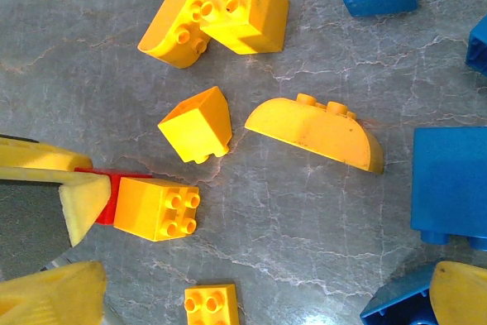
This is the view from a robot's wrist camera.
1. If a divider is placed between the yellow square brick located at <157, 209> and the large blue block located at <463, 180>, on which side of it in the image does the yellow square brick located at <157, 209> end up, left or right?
Left.
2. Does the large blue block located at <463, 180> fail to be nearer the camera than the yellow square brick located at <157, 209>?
No.
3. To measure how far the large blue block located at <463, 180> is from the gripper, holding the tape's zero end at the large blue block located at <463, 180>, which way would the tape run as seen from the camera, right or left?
Left.
